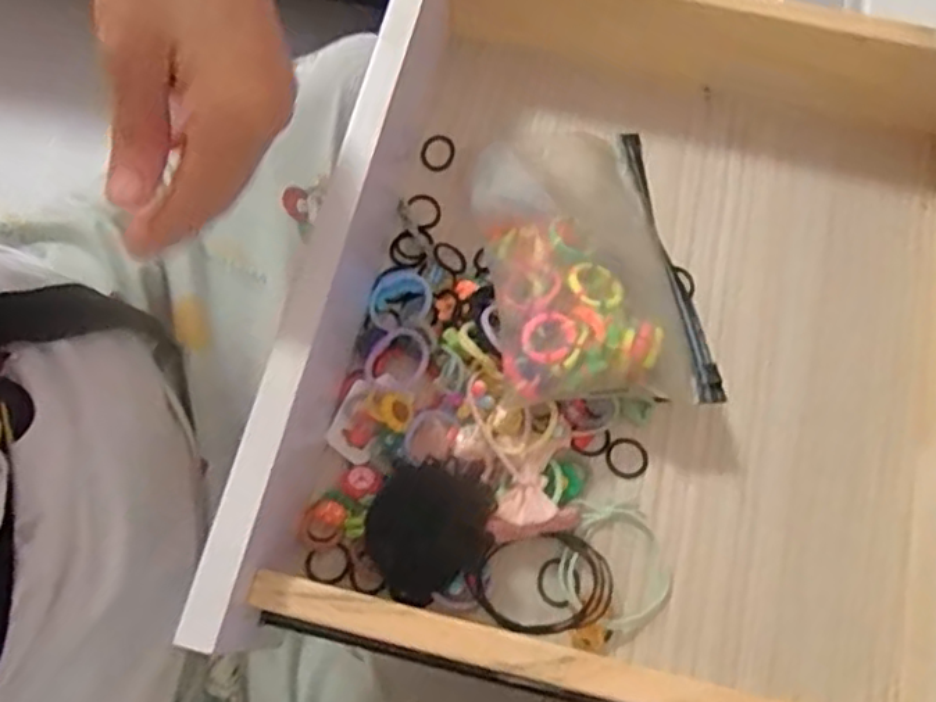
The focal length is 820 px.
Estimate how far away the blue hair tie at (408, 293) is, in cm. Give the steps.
Edge pixels: (369, 298), (433, 298)
Actual size ≈ 3.3 cm
Size in the image = 433 - 369 = 64 px
Distance from the camera = focal length * actual size / size in the image = 820 * 3.3 / 64 = 42.3 cm
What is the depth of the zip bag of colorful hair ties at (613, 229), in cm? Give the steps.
Edge pixels: (562, 132), (617, 388)
Actual size ≈ 13.4 cm
Size in the image = sqrt((617 - 562)^2 + (388 - 132)^2) = 262 px
Distance from the camera = focal length * actual size / size in the image = 820 * 13.4 / 262 = 41.9 cm
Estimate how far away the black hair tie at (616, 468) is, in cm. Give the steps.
Edge pixels: (604, 458), (648, 458)
Actual size ≈ 2.2 cm
Size in the image = 648 - 604 = 44 px
Distance from the camera = focal length * actual size / size in the image = 820 * 2.2 / 44 = 41.0 cm
